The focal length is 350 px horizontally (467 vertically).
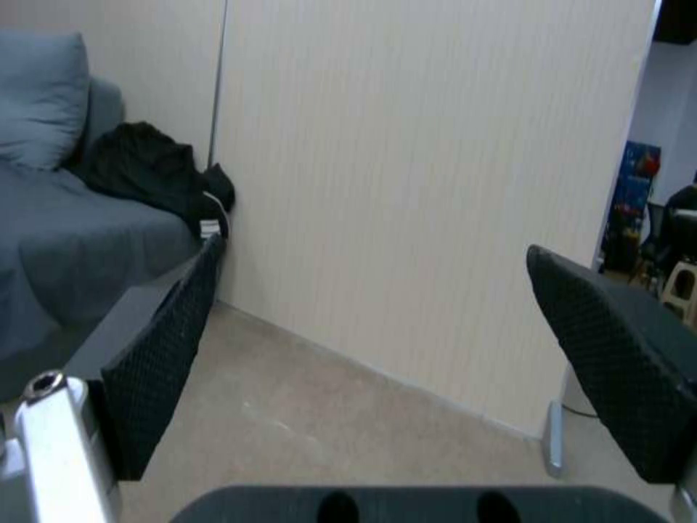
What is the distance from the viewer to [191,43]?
131.4 centimetres

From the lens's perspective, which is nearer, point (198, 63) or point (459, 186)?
point (459, 186)

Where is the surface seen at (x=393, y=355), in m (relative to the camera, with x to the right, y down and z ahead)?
(0.148, 0.236, 1.211)

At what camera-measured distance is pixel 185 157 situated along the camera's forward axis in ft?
4.26

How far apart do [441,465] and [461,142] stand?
27.25 inches

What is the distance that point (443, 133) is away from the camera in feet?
3.59

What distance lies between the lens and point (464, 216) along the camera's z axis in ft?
3.61

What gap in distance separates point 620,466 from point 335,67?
50.88 inches

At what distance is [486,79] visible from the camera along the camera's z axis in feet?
3.42

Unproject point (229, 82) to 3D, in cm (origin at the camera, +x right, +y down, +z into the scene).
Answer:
(-44.2, -49.4, 128.8)

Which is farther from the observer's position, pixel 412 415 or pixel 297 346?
pixel 297 346

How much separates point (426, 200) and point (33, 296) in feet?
3.25

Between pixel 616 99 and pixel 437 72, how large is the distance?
48.3 centimetres

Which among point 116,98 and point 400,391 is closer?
point 400,391

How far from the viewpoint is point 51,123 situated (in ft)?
3.95

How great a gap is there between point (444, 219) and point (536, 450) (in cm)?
58.6

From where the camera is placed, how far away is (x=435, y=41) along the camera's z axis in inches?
42.22

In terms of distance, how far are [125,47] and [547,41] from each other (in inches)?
59.50

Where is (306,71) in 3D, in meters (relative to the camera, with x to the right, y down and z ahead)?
(-0.148, -0.486, 1.200)

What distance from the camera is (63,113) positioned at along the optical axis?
1226 mm

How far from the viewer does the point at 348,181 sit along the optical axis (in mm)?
1197
